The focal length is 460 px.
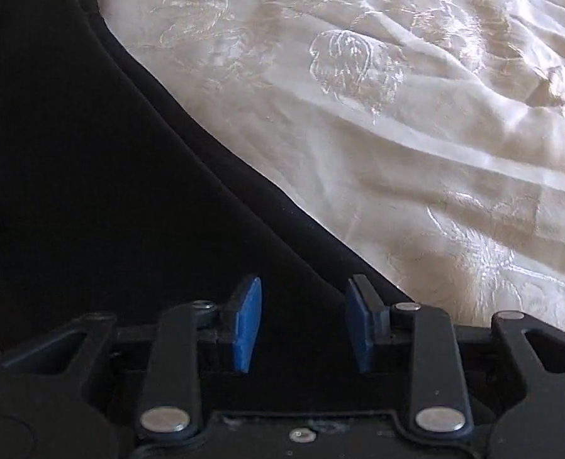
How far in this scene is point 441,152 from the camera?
22.0 centimetres

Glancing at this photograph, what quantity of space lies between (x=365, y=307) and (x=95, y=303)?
0.397ft

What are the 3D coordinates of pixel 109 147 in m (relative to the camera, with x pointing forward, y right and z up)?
(0.216, -0.085, 0.038)

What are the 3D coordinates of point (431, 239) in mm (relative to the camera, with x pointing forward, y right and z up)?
(204, 67, -5)

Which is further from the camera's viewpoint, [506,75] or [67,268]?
[506,75]

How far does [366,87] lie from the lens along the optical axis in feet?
0.78

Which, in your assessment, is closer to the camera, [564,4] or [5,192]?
[5,192]

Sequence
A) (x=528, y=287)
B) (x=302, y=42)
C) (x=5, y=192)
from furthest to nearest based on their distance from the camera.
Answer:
1. (x=302, y=42)
2. (x=5, y=192)
3. (x=528, y=287)

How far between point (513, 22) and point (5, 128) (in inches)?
12.63

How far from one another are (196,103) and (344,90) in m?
0.08

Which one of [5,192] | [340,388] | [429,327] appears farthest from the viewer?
[5,192]

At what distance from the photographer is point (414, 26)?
256 mm

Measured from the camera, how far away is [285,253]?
17.3cm

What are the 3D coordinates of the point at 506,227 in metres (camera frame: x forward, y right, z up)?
(0.202, 0.104, -0.001)

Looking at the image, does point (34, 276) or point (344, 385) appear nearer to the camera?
point (344, 385)

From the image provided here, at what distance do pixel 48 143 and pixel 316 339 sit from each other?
6.61 inches

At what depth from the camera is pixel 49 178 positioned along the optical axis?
0.712 feet

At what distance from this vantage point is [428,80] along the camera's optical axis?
0.24m

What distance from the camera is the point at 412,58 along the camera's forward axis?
24.5 centimetres

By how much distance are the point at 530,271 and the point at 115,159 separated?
0.20 m

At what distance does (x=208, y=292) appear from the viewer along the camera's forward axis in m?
0.17

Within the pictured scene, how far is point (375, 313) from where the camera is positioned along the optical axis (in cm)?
10.0

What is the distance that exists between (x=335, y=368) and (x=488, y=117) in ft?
0.51
